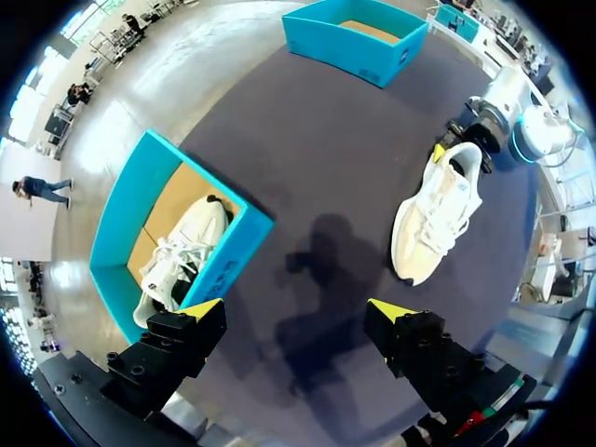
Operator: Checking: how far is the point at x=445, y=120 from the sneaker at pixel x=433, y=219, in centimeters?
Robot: 32.0
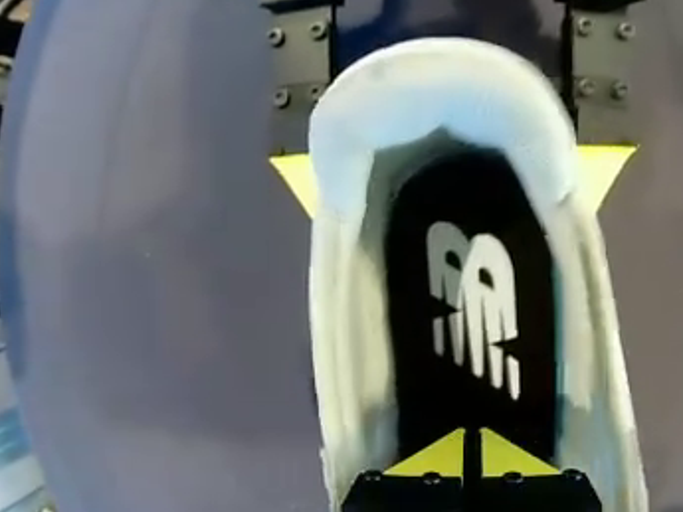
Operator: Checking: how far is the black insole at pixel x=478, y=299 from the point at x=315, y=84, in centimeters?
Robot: 8.5
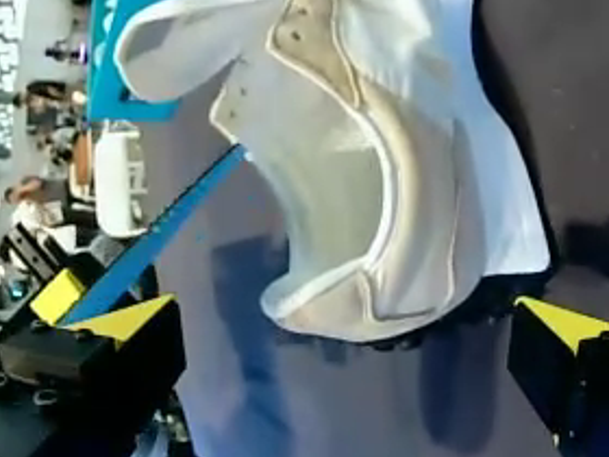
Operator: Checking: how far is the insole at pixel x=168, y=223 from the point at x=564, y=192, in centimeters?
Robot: 17.3
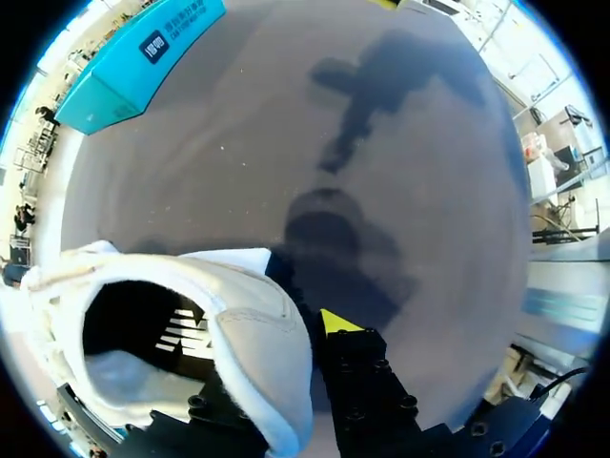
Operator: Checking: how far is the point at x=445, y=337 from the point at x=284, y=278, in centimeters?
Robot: 19.2
